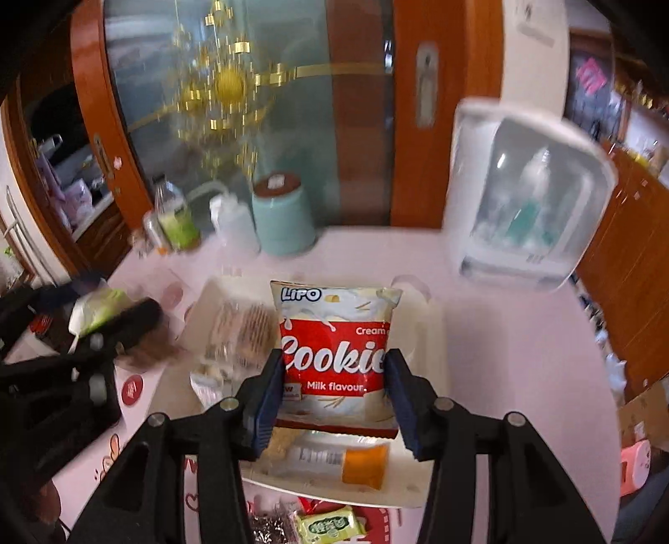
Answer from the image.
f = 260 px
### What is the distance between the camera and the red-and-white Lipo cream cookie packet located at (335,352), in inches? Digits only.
4.3

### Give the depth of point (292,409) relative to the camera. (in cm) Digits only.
10.5

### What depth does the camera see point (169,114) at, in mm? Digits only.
368

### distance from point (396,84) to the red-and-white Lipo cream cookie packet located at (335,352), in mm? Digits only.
441

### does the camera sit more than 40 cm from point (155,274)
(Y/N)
Y

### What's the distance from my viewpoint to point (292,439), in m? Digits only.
0.245

